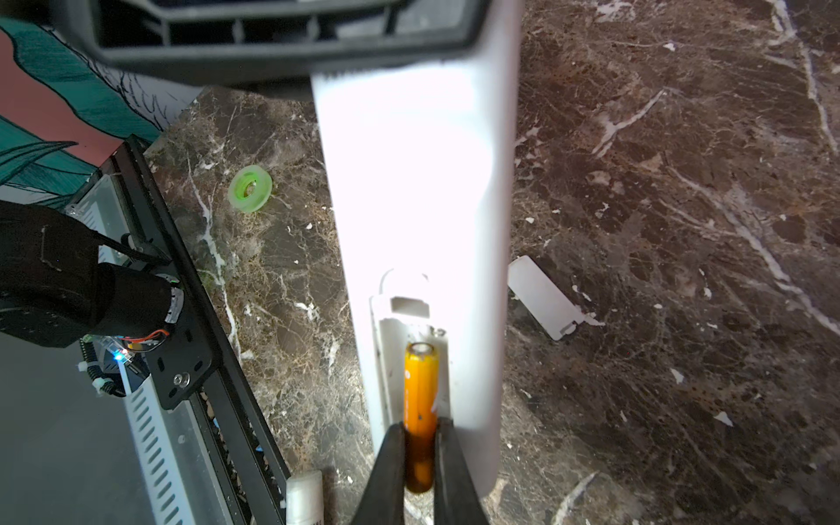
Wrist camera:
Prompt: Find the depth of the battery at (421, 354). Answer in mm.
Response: 81 millimeters or so.

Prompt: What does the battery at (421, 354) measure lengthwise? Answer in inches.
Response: It comes to about 1.7 inches.

